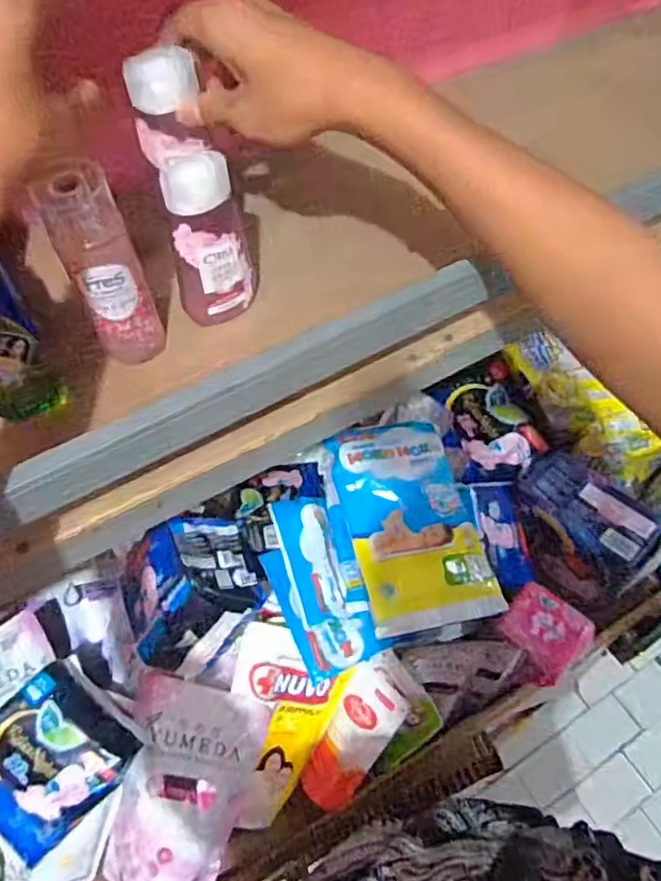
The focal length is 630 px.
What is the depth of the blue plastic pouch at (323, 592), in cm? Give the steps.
Endpoints: (274, 503), (353, 665)
Physical size: about 18.5 cm
Size in pixels = sqrt((353 - 274)^2 + (665 - 503)^2) = 180 px
Distance from the camera = focal length * physical size / size in pixels = 630 * 18.5 / 180 = 64.8 cm
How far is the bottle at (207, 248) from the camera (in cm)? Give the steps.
Endpoints: (192, 151), (225, 321)
Physical size: about 12.1 cm
Size in pixels = sqrt((225 - 192)^2 + (321 - 151)^2) = 173 px
Distance from the camera = focal length * physical size / size in pixels = 630 * 12.1 / 173 = 44.1 cm
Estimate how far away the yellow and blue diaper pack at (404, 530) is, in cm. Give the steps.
Endpoints: (374, 427), (442, 626)
Physical size: about 22.1 cm
Size in pixels = sqrt((442 - 374)^2 + (626 - 427)^2) = 210 px
Distance from the camera = focal length * physical size / size in pixels = 630 * 22.1 / 210 = 66.3 cm
